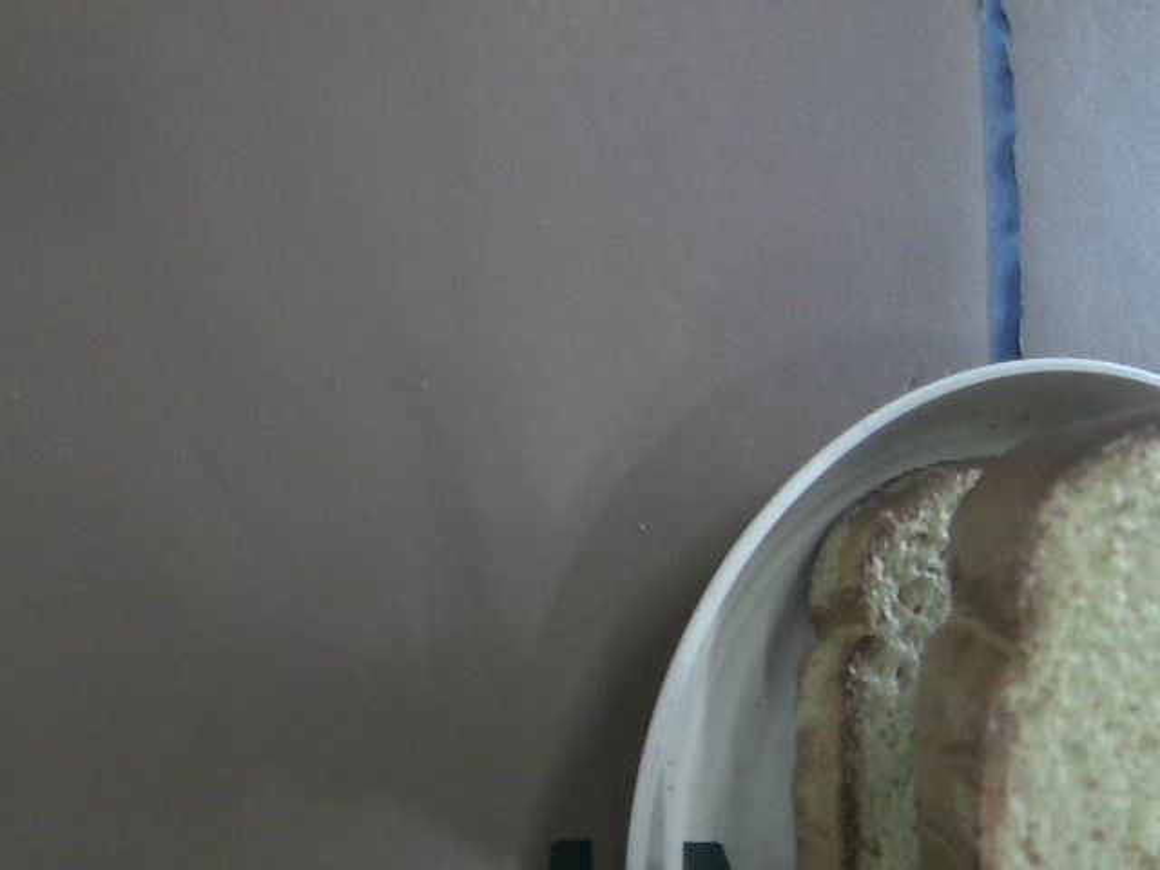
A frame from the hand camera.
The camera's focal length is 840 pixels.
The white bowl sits 169 millimeters from the camera.
